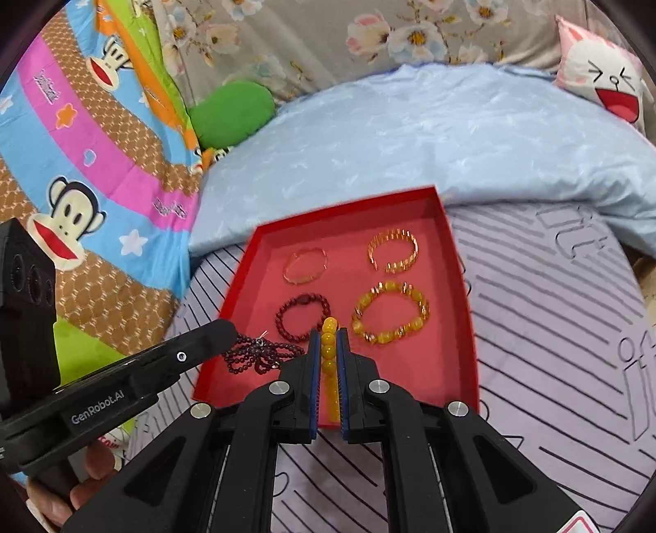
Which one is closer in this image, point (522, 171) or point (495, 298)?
point (495, 298)

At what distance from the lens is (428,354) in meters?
0.20

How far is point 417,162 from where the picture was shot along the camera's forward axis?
32.2 cm

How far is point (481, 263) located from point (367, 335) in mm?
138

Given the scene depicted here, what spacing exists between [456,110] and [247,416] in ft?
1.95

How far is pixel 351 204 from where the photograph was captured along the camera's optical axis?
293 millimetres

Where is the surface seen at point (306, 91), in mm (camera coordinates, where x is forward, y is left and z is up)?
(832, 95, 751)

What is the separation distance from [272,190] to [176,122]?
1.945 ft

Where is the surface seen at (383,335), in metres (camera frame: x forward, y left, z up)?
(0.220, -0.048, -0.054)

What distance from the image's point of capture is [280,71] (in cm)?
75.1

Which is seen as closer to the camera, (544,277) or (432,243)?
(544,277)

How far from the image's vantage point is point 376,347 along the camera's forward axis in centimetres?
21.9

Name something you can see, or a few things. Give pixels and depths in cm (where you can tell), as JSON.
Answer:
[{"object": "thin rose-gold bangle", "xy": [306, 265]}, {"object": "red tray", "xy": [464, 313], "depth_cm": 17.0}, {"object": "gold cuff", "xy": [392, 251], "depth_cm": 28.3}, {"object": "dark purple bead strand", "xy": [256, 355]}, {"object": "yellow bead bracelet", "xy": [329, 361]}]

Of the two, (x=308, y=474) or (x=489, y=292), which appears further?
(x=489, y=292)

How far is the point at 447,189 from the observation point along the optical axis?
0.27 metres

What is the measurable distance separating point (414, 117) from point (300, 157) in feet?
0.83

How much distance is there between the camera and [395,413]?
6.7 centimetres

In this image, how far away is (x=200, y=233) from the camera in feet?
1.44
